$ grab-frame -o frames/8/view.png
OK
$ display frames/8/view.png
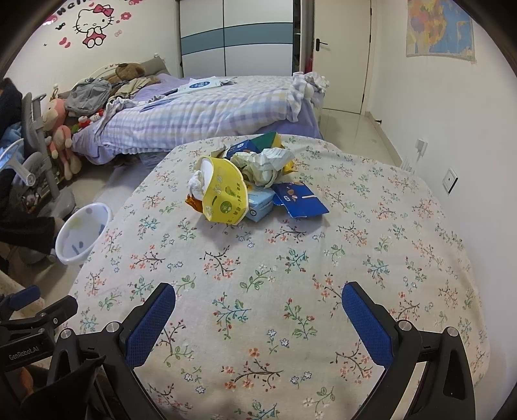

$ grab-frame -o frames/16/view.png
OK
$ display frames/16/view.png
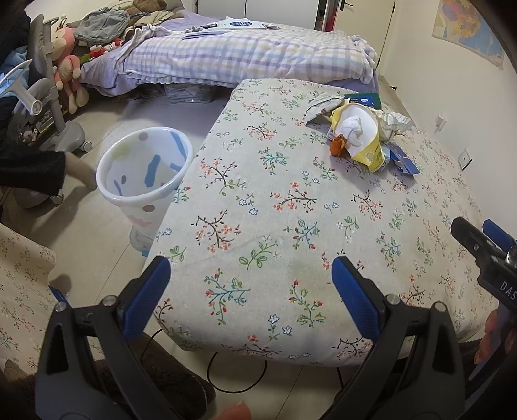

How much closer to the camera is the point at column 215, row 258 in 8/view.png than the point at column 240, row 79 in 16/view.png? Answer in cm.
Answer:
31.4 cm.
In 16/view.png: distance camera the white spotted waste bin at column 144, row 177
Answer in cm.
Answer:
42.7 cm.
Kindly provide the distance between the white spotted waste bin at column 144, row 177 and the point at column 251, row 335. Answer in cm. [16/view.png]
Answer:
41.4 cm.
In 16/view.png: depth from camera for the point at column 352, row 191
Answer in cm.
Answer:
26.6 cm.
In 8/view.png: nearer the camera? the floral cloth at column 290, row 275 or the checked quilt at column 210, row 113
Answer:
The floral cloth.
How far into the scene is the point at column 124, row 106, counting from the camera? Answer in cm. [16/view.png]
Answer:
98.6 cm.
